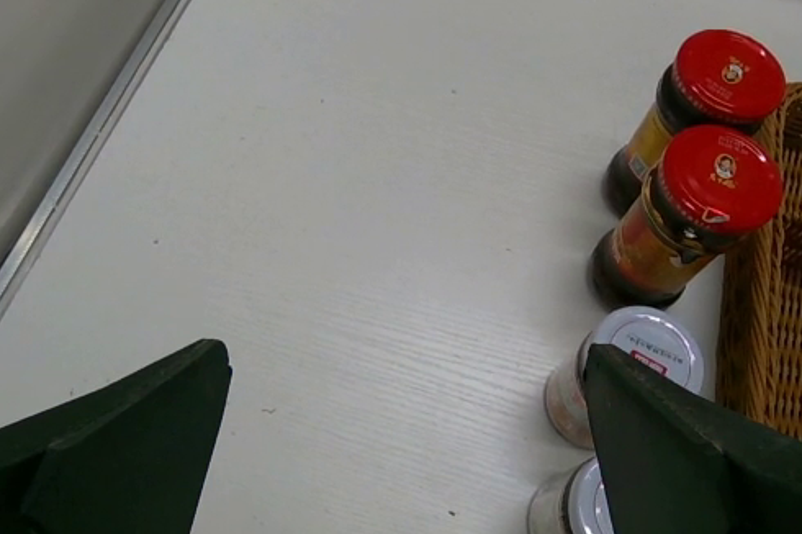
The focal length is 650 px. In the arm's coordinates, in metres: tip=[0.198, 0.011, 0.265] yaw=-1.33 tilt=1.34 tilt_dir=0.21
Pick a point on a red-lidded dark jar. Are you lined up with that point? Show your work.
Red-lidded dark jar: pixel (724, 81)
Where the gripper would land if lowered vertically: (362, 502)
Error right in the picture ≈ 0.191 m
Error up in the picture ≈ 0.215 m
Picture right, in the arm's axes = (cos(yaw), sin(yaw)) = (cos(-1.33), sin(-1.33)) = (0.238, -0.971)
Picture up, in the arm's axes = (-sin(yaw), cos(yaw)) = (0.971, 0.238)
Move = error right × picture right + error up × picture up = 0.191 × (0.238, -0.971) + 0.215 × (0.971, 0.238) = (0.254, -0.134) m
New position = tip + move = (0.198, 0.011) + (0.254, -0.134) = (0.452, -0.123) m
Distance to move = √(0.254² + (-0.134)²) = 0.287 m
Lined up (within 0.02 m)? 0.287 ≥ 0.02, so no
